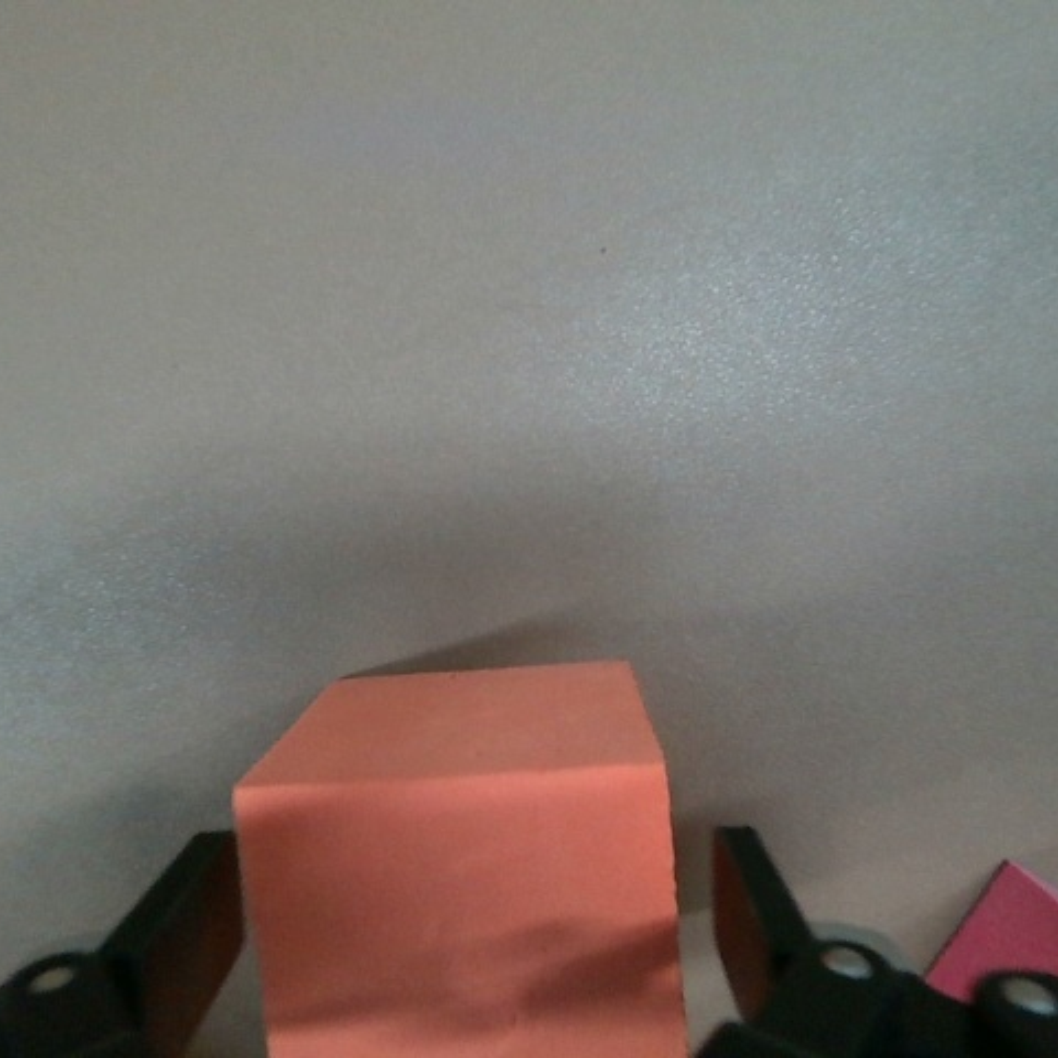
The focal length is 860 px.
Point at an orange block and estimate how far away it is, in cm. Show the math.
Location: (452, 832)
Edge pixels: (246, 884), (671, 858)
Size in the image = sqrt((671 - 246)**2 + (884 - 858)**2) = 426 px
Physical size ~ 6.1 cm
Depth = focal length * physical size / size in the image = 860 * 6.1 / 426 = 12.3 cm
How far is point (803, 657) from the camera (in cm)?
17.7
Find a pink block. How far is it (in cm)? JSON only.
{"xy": [1021, 926], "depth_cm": 16.9}
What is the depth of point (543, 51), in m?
0.167
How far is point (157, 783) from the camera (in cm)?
18.3
